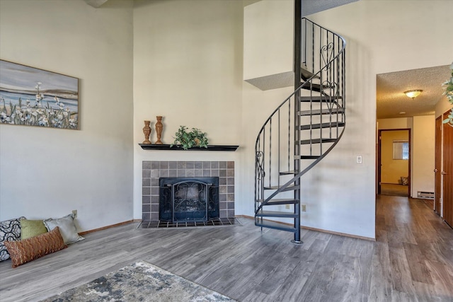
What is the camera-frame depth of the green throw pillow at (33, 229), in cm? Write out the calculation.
Edges: (20, 229), (47, 229)
True size parallel to the image plane ≈ 32.7 cm
Size in the image = 47 - 20 = 27 px
Focal length ≈ 240 px
Depth = focal length × true size / size in the image = 240 × 32.7 / 27 = 290.7 cm
